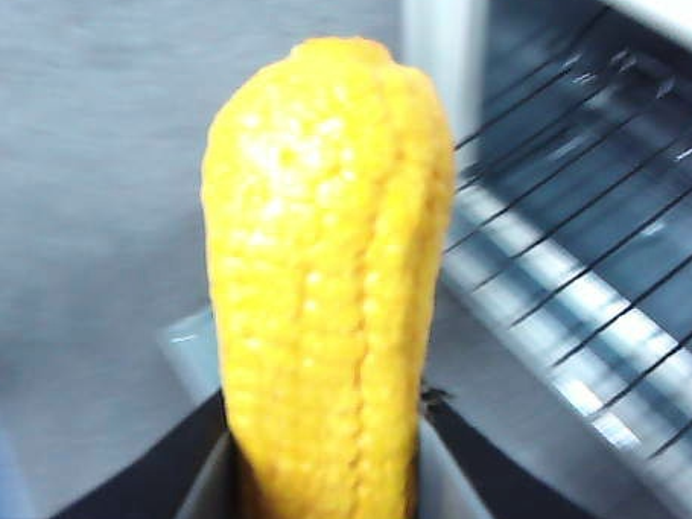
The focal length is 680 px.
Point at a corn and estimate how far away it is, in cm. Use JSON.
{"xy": [330, 159], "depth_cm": 8.7}
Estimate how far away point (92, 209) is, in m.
0.45
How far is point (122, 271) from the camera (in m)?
0.42
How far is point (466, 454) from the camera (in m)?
0.10
